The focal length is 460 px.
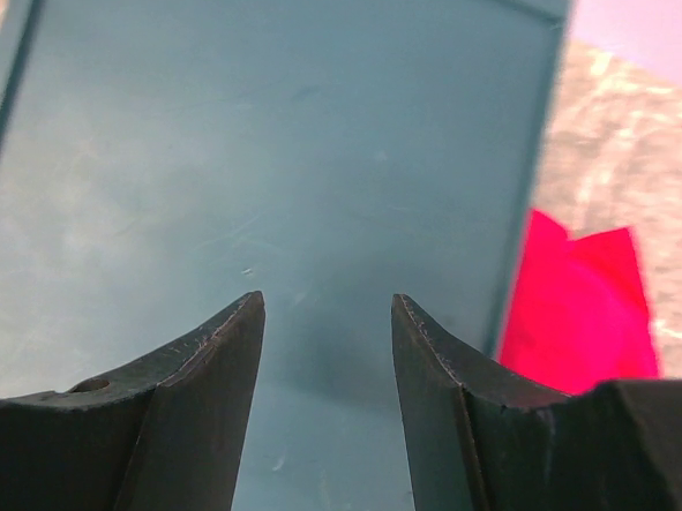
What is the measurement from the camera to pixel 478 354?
9.4 centimetres

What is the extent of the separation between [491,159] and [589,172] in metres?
0.243

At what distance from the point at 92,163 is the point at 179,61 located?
0.054 m

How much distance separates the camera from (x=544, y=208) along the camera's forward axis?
1.275 ft

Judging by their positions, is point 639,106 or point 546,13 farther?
point 639,106

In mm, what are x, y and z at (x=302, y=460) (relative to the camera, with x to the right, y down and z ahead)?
(-16, 87, 193)

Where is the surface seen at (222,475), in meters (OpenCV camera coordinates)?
(-0.027, 0.049, 0.102)

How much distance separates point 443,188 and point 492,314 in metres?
0.062

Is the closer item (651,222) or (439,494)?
(439,494)

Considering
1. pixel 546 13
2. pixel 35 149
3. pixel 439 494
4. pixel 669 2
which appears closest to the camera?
pixel 439 494

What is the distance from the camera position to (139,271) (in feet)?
0.598

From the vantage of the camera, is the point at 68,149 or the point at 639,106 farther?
the point at 639,106

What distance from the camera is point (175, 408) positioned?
7.4 centimetres

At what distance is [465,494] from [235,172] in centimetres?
15.4

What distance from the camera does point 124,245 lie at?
181mm

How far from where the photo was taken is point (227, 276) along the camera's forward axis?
0.618 ft

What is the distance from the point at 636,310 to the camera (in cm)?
38.8

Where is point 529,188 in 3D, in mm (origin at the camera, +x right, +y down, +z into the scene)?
(87, -31, 210)

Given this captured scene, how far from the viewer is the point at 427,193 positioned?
20.3 centimetres

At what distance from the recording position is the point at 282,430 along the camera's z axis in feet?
0.629

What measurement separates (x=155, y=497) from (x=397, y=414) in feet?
0.476

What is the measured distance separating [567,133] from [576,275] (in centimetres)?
15.0

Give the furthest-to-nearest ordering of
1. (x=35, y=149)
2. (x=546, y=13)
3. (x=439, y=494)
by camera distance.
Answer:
(x=546, y=13)
(x=35, y=149)
(x=439, y=494)
